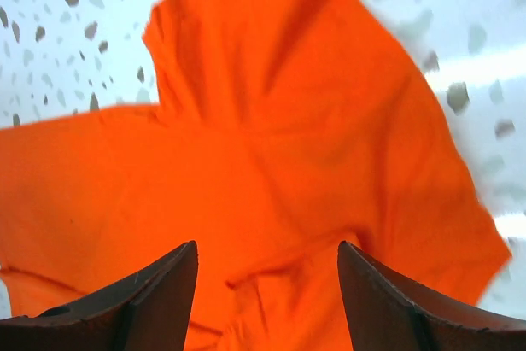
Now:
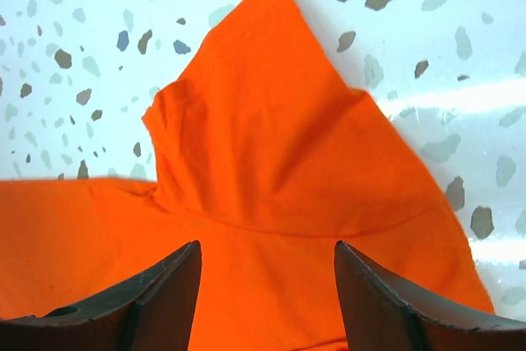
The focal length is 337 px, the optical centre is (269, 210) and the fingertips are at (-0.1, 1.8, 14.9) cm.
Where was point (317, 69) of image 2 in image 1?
out of view
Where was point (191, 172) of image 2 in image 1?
[188, 83]
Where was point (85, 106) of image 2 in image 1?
[93, 40]
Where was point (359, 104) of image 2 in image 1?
out of view
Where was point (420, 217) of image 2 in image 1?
[398, 94]
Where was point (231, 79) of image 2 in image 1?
out of view
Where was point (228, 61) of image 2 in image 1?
out of view
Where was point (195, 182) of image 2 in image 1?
[193, 92]
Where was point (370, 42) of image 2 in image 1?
out of view
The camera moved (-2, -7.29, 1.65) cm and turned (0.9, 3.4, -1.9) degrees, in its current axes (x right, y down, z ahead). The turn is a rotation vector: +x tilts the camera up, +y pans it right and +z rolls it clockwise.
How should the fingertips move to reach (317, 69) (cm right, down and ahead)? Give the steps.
Same point in image 1: out of view, so can't triangulate
Depth ≈ 20.9 cm
Right of the camera = (x - centre x) · depth / focal length = (317 - 269) · 20.9 / 337 = 3.0 cm
Down from the camera = (y - centre y) · depth / focal length = (69 - 210) · 20.9 / 337 = -8.7 cm
Offset = (right, down, depth) - fingertips = (3.0, -8.7, 20.9) - (-0.1, 1.8, 14.9) = (3.1, -10.5, 6.0) cm
If I closed now, would that point be between the fingertips? no
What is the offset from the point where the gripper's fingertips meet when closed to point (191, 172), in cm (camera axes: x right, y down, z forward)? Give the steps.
Same point in image 1: (188, 83)
Lens distortion: small
With the camera's turn undone = (188, 83) rotated by (-0.9, -3.4, 1.9) degrees = (171, 84)
Parallax in y = 84 - 172 = -88 px
Pixels from centre = 84 - 210 = -126 px
Depth = (focal length · move down - pixels from centre · move ahead) / parallax = (337 · (-7.29) - (-126) · 1.65) / (-88) = (-2456.73 - (-207.9)) / (-88) = -2248.83 / (-88) = 25.6 cm
Right of the camera = (x - centre x) · depth / focal length = (191 - 269) · 25.6 / 337 = -5.9 cm
Down from the camera = (y - centre y) · depth / focal length = (172 - 210) · 25.6 / 337 = -2.9 cm
Offset = (right, down, depth) - fingertips = (-5.9, -2.9, 25.6) - (-0.1, 1.8, 14.9) = (-5.8, -4.7, 10.7) cm
If I closed now, would that point be between the fingertips? no
